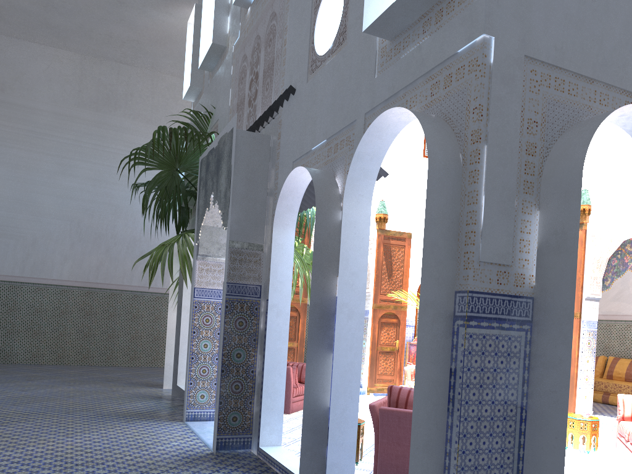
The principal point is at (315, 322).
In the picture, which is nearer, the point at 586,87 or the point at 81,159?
the point at 586,87

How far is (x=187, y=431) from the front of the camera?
4.46 m

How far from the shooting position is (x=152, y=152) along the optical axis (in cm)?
537

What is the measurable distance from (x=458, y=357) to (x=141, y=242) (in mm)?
8501

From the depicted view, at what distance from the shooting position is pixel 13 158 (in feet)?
28.3

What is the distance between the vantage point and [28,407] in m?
5.07

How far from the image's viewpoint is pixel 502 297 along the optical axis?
194cm

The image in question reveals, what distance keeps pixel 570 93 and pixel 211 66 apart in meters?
4.77

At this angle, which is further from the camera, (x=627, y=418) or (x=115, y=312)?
(x=115, y=312)

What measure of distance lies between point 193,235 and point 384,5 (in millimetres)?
3633

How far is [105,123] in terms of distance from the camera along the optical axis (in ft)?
30.1

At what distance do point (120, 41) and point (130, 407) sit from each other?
621 cm

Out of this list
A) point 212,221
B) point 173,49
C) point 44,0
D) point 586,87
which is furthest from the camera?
point 173,49

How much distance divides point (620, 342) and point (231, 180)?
7.64m

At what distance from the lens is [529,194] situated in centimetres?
198

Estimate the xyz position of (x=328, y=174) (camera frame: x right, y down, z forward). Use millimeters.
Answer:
(69, -804, 2934)

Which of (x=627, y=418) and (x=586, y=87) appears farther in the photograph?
(x=627, y=418)

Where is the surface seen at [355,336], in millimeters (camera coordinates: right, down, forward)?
(185, 66, 2512)

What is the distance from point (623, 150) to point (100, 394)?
677cm

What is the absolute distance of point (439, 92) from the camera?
209cm

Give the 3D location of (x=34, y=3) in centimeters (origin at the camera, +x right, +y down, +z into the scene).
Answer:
(-395, -447, 758)

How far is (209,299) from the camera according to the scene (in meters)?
4.89

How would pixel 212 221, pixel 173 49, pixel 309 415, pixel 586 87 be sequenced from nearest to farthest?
pixel 586 87, pixel 309 415, pixel 212 221, pixel 173 49
